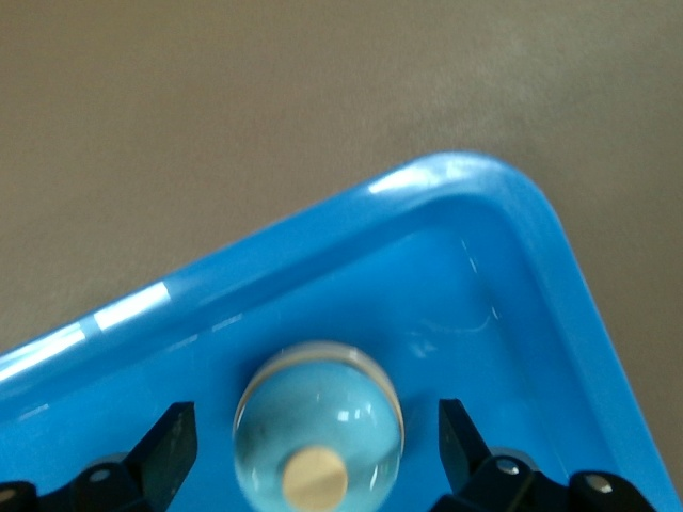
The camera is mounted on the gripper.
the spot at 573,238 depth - 7 in
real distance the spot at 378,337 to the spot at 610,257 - 4 in
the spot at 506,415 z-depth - 7 in
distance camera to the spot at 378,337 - 7 in
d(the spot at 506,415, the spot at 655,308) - 3 in
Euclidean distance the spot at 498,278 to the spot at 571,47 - 4 in
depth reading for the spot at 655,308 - 7 in
